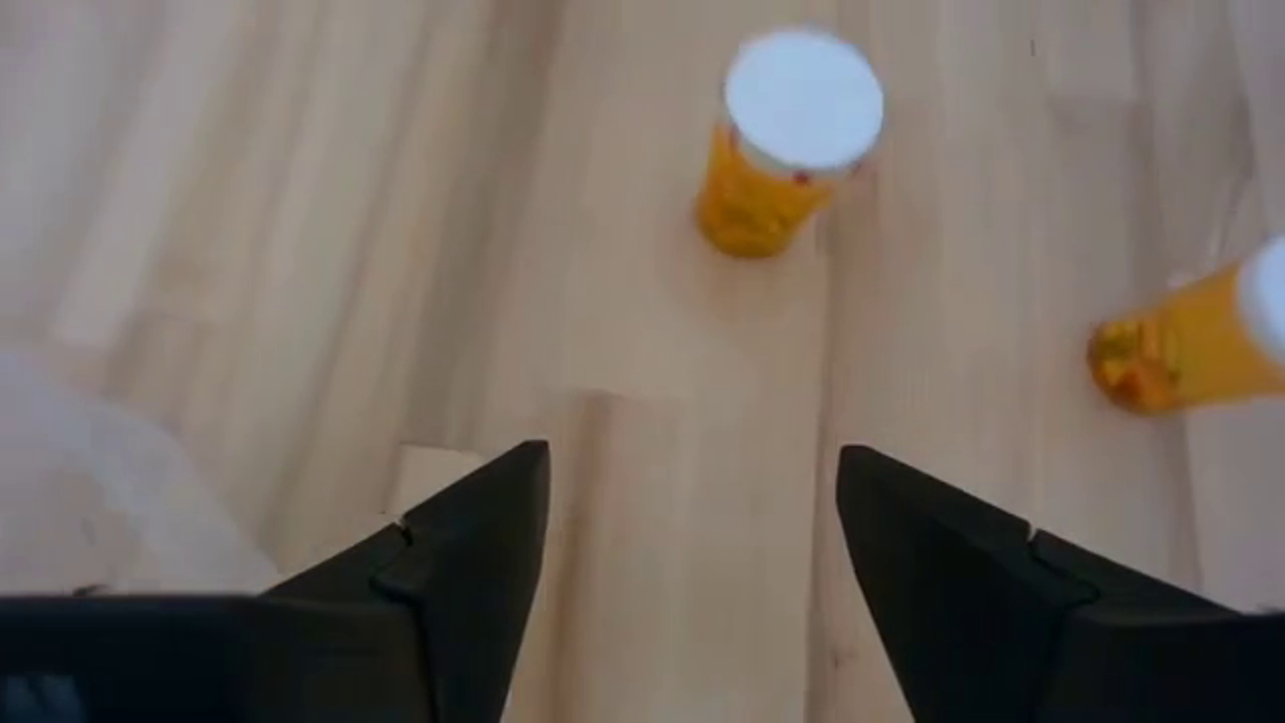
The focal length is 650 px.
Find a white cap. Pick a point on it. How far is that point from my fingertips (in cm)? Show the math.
Where the fingertips would meet: pixel (708, 482), depth: about 11.0 cm
White cap: pixel (800, 91), depth: about 18.2 cm
Ahead = object depth - fingertip depth = 18.2 - 11.0 = 7.2 cm
Right of the fingertips: about 3.3 cm
Down from the fingertips: about -9.7 cm
Straight-line distance = sqrt(ahead^2 + right^2 + down^2) = sqrt(7.2^2 + 3.3^2 + (-9.7)^2) = 12.5 cm
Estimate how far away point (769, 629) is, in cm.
20.4
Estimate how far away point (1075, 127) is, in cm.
27.6
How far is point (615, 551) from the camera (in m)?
0.206
